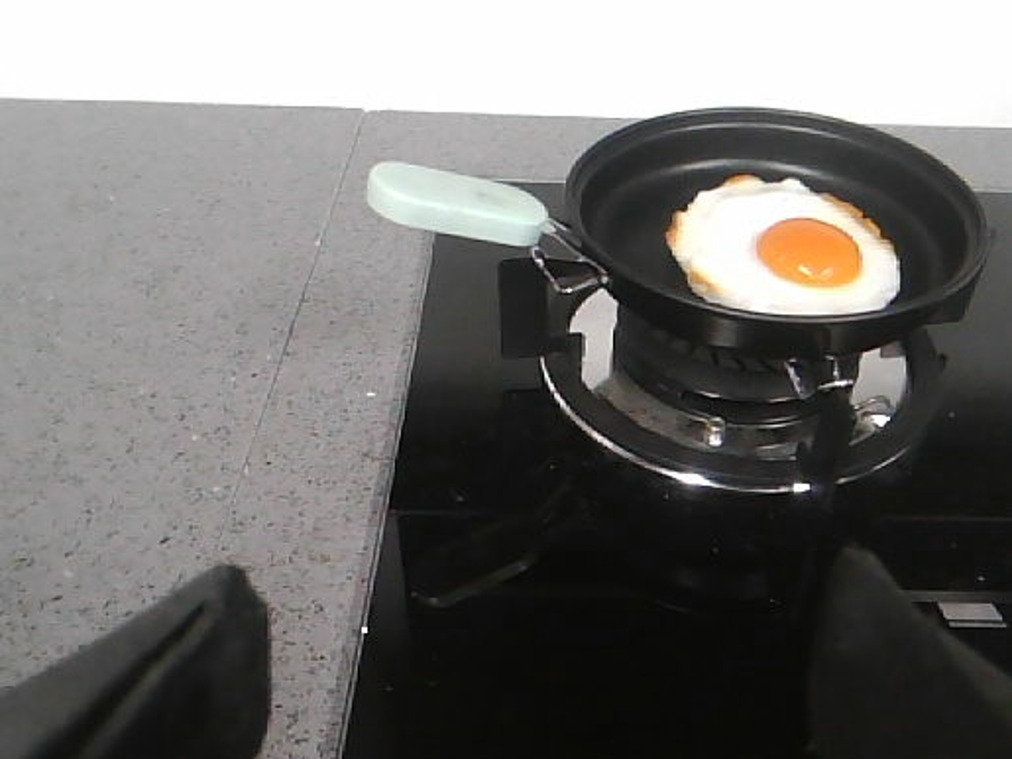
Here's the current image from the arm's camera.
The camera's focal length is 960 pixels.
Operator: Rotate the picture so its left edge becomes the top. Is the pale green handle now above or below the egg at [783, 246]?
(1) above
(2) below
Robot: 1
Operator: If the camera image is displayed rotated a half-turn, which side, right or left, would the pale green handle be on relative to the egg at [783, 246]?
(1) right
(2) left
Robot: 1
